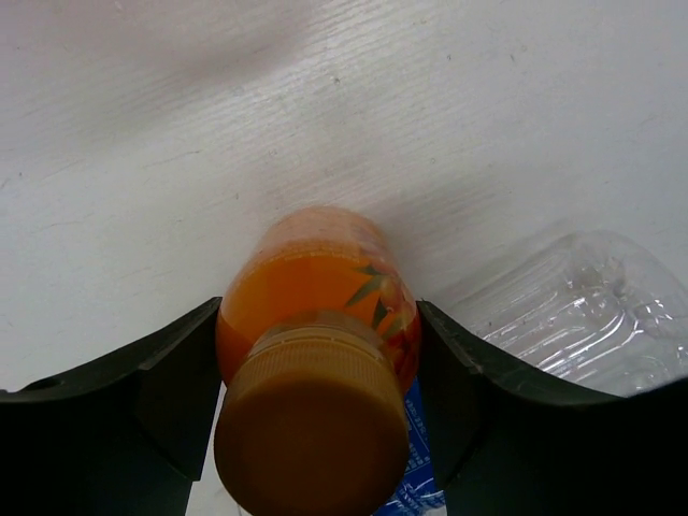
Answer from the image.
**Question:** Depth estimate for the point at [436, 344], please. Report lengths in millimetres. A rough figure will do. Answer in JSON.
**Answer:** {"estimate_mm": 111}

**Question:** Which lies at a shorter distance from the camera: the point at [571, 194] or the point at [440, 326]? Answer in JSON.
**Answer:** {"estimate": "point at [440, 326]"}

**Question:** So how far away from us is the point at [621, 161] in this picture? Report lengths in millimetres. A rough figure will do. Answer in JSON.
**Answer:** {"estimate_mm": 178}

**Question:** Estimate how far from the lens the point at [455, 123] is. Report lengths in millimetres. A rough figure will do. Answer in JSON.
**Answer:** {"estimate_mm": 174}

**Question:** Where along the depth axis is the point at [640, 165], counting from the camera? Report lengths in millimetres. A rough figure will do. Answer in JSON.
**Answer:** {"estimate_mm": 179}

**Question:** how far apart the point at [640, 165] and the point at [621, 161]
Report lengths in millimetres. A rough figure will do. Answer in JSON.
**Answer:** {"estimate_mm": 8}

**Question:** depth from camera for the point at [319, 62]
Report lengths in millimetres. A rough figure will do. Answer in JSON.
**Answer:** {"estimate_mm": 167}

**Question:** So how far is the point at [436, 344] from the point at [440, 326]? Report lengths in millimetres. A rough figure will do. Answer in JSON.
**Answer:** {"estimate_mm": 6}

